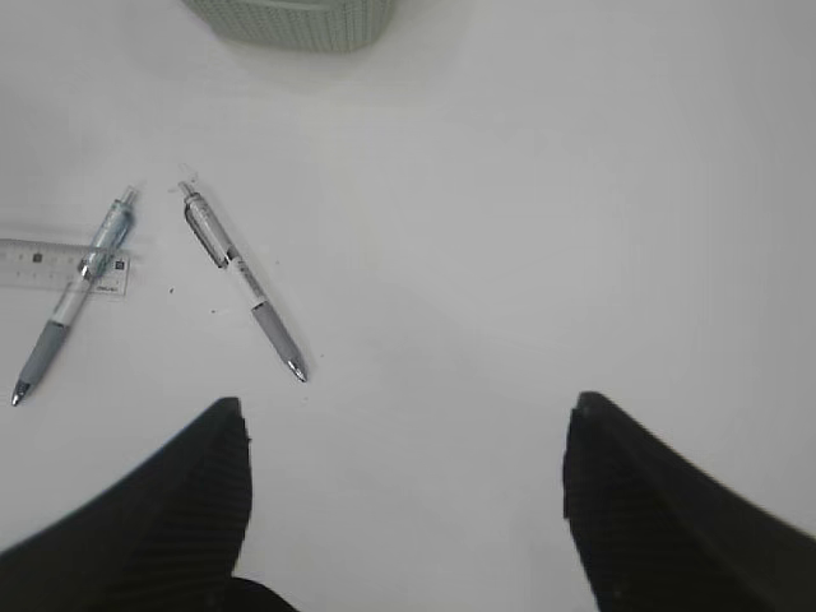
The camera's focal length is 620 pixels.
Prompt: Which way, and how far, should the hand shift sideways to be centered on the grey pen seen at (244, 282) in millimetres? No need to be exact.
Response: For the grey pen seen at (244, 282): 96 mm left.

Prompt: how much distance between gripper fingers and the blue pen seen at (70, 300)
Report lengths in millimetres. No need to be exact.
Response: 340 mm in a straight line.

Prompt: Depth of the grey pen seen at (244, 282) from the viewer in millimetres? No need to be exact.
Response: It's 394 mm away.

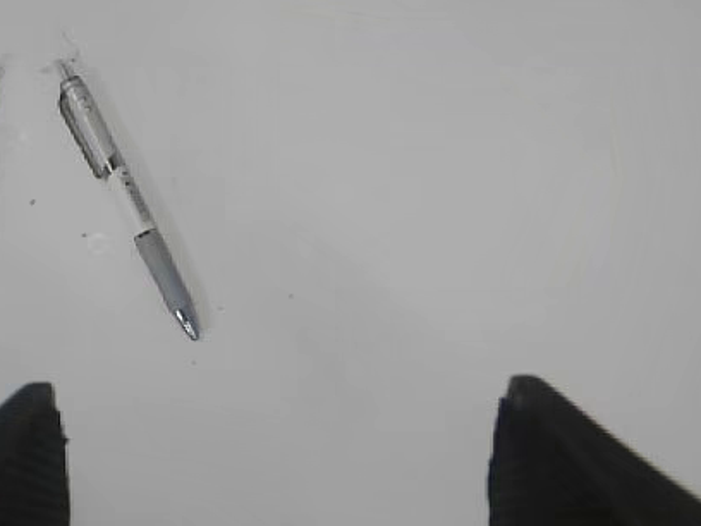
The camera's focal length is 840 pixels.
Prompt: Which way, and how far, should the hand shift sideways to be centered on the white-grey pen seen at (128, 200) in millimetres? No need to be exact.
Response: For the white-grey pen seen at (128, 200): 65 mm left.

Prompt: Depth of the white-grey pen seen at (128, 200) from the viewer in millimetres? No need to be exact.
Response: It's 398 mm away.

